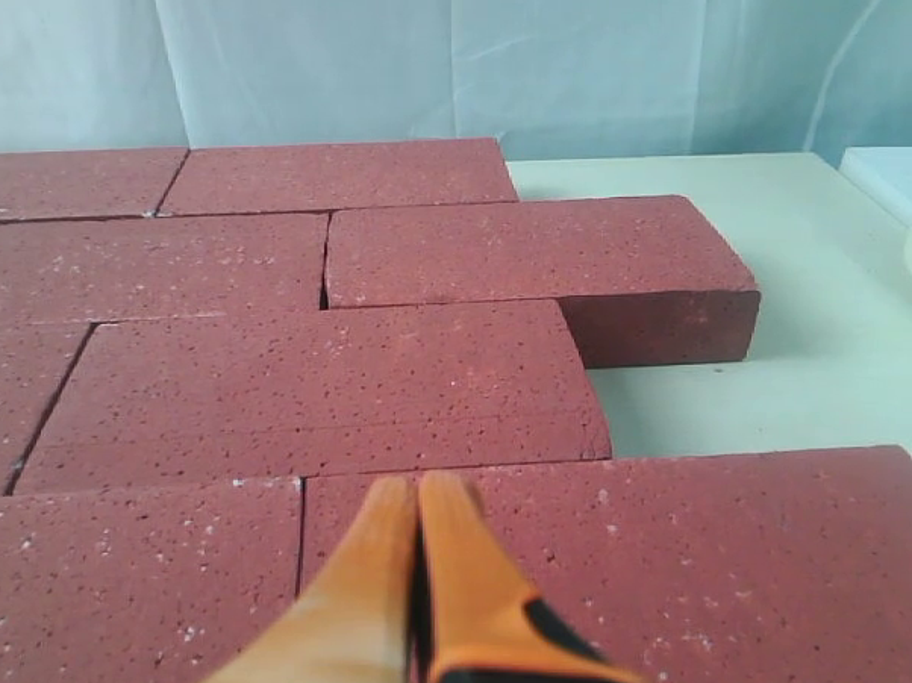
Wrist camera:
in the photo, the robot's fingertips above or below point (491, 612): above
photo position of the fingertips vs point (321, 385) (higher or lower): lower
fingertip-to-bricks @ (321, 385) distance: 0.221 m
